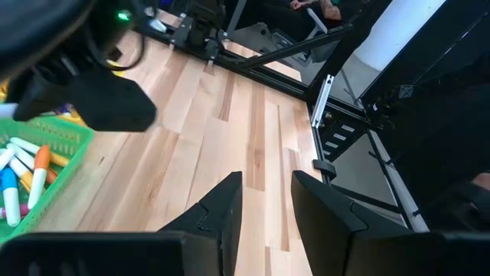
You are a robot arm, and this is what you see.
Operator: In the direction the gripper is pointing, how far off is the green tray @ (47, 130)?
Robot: ~21.3 centimetres
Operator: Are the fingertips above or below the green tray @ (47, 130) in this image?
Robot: below
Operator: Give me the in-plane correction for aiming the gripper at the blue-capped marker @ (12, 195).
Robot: left 27.2 centimetres, down 9.7 centimetres
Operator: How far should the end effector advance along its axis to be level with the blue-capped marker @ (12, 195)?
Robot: ~13.9 centimetres
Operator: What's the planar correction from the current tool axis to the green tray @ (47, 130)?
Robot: left 27.6 centimetres, down 4.4 centimetres
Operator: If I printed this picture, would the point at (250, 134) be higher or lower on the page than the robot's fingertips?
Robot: higher
